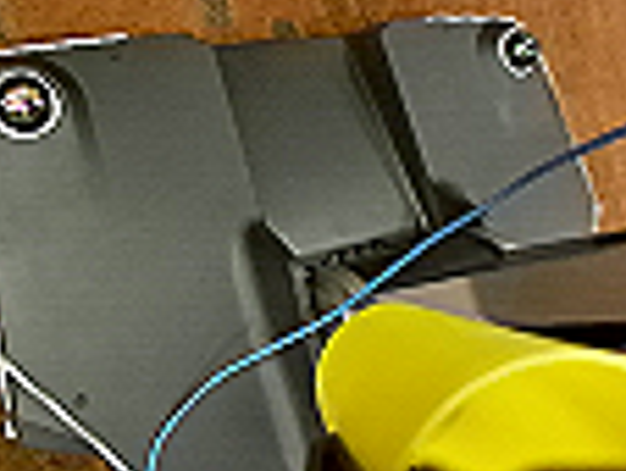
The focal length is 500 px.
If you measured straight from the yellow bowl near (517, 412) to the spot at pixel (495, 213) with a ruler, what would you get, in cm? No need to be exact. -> 43 cm
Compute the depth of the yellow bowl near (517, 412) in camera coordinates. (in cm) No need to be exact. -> 16 cm
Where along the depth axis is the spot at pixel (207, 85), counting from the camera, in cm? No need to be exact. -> 45 cm
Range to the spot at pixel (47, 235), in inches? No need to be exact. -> 14 in
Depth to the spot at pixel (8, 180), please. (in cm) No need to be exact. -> 36 cm
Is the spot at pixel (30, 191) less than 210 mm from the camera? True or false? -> false
